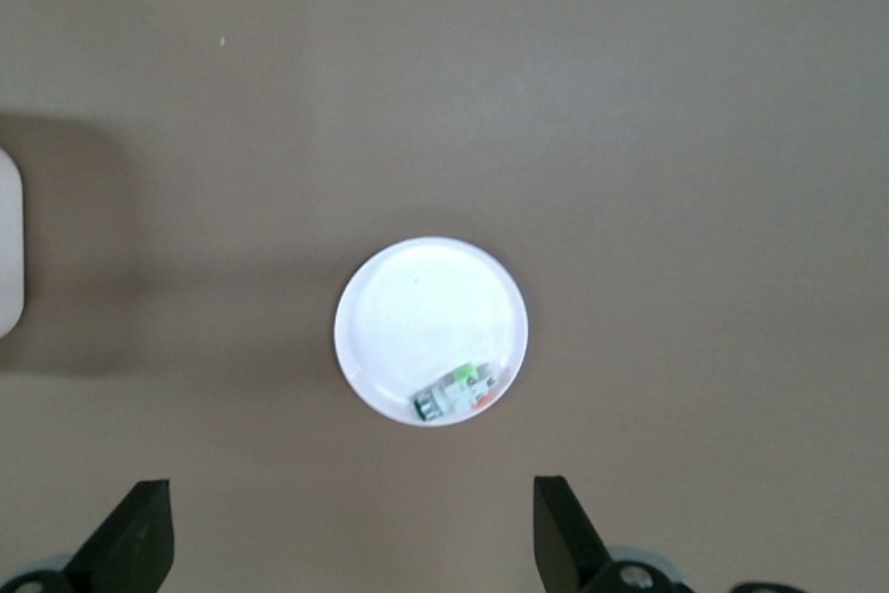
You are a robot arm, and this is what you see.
Along the gripper's forward direction, how far do the fingertips have left to the white plate at (430,307)?
43.7 centimetres

With respect to the gripper, is the white plate at (430,307) located on the left or on the right?
right

